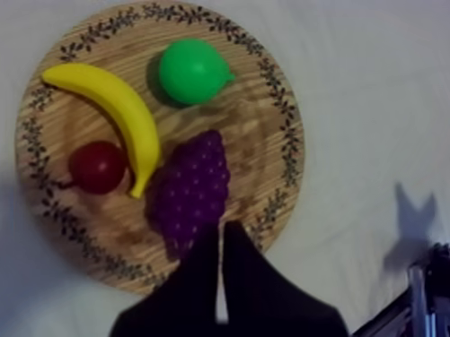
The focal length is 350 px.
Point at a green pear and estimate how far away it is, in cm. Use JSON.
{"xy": [191, 71], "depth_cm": 33.7}
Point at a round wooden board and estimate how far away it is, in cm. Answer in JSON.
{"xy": [260, 116], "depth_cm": 41.3}
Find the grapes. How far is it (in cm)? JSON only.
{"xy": [188, 188], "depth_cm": 32.9}
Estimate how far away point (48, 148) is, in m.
0.32
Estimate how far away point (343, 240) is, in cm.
43.9
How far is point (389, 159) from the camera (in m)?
0.49
